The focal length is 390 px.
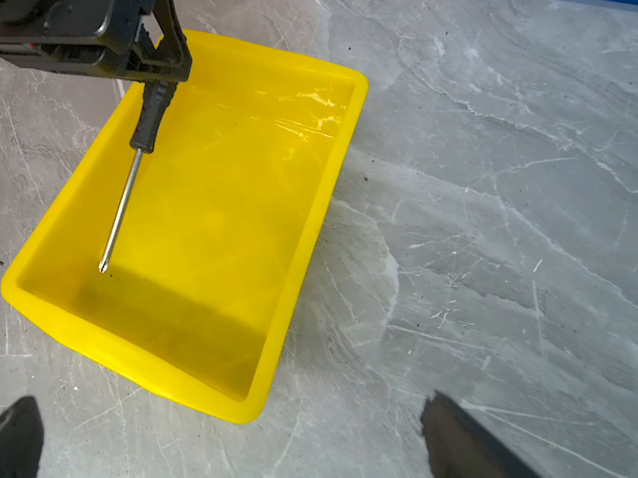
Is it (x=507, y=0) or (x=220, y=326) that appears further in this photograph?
(x=507, y=0)

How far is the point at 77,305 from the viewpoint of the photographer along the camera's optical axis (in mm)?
276

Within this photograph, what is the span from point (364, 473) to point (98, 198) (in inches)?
10.12

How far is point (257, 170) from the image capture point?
340mm

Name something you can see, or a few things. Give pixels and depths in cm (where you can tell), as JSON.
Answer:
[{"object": "screwdriver", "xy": [124, 196]}, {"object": "bin", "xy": [170, 387], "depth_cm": 20.4}]

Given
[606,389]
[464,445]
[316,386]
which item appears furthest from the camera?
[606,389]

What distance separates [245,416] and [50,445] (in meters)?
0.162

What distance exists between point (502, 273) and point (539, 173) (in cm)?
9.7

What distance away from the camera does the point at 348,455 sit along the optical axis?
27.4 centimetres

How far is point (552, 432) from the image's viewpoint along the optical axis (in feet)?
0.967

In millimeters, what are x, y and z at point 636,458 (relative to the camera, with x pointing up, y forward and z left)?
(-122, 295, -185)

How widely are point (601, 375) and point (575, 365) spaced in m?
0.015

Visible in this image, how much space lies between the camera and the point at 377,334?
0.305 metres

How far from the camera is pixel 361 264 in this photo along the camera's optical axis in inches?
12.72

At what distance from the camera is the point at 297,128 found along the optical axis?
0.358 metres

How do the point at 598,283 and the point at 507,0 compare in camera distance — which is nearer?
the point at 598,283

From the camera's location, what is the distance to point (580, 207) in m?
0.361

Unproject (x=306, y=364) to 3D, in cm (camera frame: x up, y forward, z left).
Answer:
(-8.3, 29.1, 1.2)
